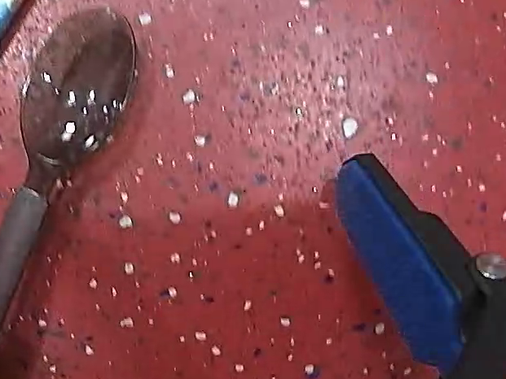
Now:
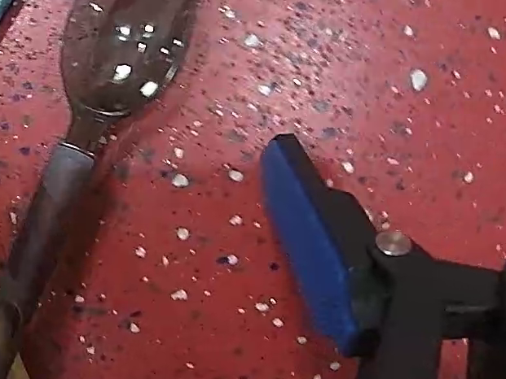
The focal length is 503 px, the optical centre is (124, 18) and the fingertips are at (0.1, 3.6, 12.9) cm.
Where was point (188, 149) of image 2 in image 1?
[133, 194]
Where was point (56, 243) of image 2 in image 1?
[17, 273]
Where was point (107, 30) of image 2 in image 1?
[61, 91]
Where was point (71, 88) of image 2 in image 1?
[29, 141]
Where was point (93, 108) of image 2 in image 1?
[48, 158]
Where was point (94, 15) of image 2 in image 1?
[49, 78]
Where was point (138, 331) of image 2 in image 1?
[92, 353]
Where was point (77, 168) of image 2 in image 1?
[33, 210]
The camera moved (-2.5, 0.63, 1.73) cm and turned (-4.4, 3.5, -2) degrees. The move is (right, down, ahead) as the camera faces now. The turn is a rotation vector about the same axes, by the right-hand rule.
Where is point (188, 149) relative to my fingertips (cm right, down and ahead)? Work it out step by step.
Match in image 1: (133, 194)
Lens distortion: small
With the camera's turn undone = (133, 194) rotated by (4.4, -3.5, 2) degrees = (97, 152)
Disparity in x = 97 - 188 = -91 px
Pixels from centre = 97 - 124 = -27 px
Depth = (focal length × move right - pixels from centre × move ahead) / disparity = (503 × (-2.5) - (-27) × 1.73) / (-91) = (-1257.5 - (-46.71)) / (-91) = -1210.79 / (-91) = 13.3 cm
Right of the camera = (x - centre x) × depth / focal length = (188 - 124) × 13.3 / 503 = 1.7 cm
Down from the camera = (y - centre y) × depth / focal length = (149 - 18) × 13.3 / 503 = 3.5 cm
Offset = (right, down, depth) - fingertips = (1.7, 3.5, 13.3) - (0.1, 3.6, 12.9) = (1.6, -0.1, 0.4) cm
Would closing now pinch that exact spot? yes
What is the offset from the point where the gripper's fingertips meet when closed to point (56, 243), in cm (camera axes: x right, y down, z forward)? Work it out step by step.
Match in image 1: (17, 273)
Lens distortion: too large to triangulate
Estimated depth ≈ 12.0 cm
Right of the camera ≈ -1.8 cm
Down from the camera ≈ 5.8 cm
Offset = (right, down, depth) - fingertips = (-1.8, 5.8, 12.0) - (0.1, 3.6, 12.9) = (-1.9, 2.2, -0.9) cm
Would closing now pinch that exact spot? no
